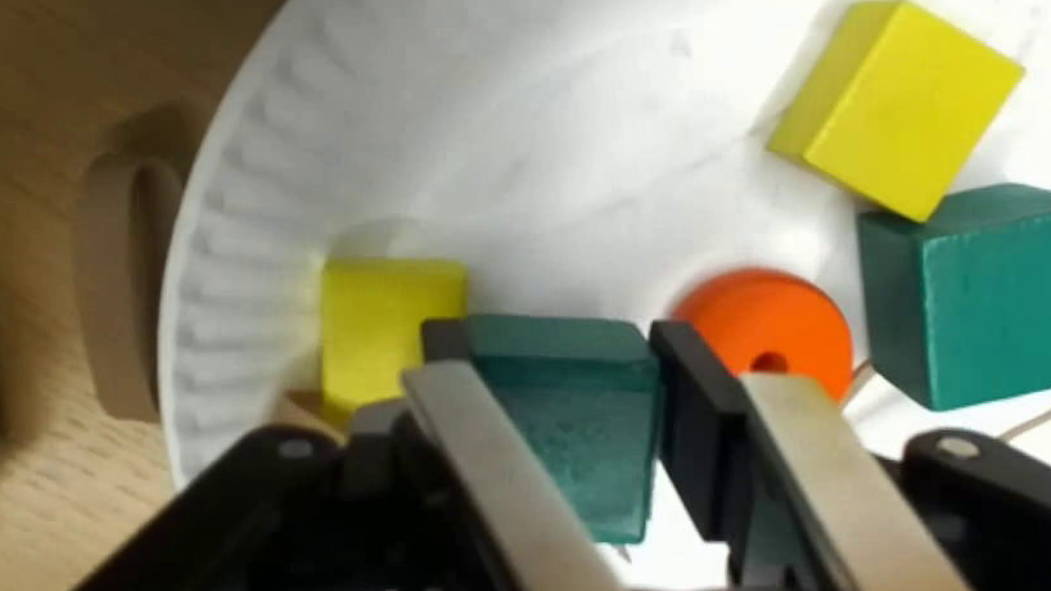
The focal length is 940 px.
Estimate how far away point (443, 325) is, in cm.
16.4
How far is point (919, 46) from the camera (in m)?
0.162
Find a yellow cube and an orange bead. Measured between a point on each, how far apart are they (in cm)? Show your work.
Yellow cube: pixel (386, 320), depth ≈ 17.7 cm
Orange bead: pixel (758, 312), depth ≈ 18.1 cm
Offset in the image plane ≈ 7.2 cm
Depth offset = 18.1 - 17.7 = 0.4 cm
Straight-line distance = √(offset in the image plane² + depth offset²) = √(7.2² + 0.4²) = 7.2 cm
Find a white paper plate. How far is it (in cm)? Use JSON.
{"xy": [541, 114], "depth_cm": 18.1}
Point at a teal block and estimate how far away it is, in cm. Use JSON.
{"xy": [572, 451], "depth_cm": 15.5}
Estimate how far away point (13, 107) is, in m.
0.183
